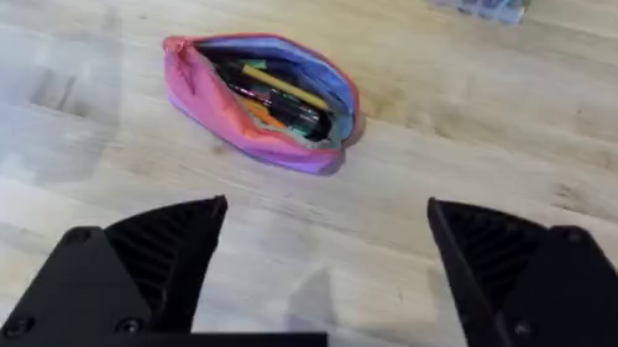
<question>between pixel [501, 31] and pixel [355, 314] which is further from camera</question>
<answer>Pixel [501, 31] is deeper.</answer>
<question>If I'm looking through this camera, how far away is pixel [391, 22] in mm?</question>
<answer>Approximately 551 mm.</answer>
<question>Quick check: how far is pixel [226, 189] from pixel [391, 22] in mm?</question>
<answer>Around 284 mm.</answer>
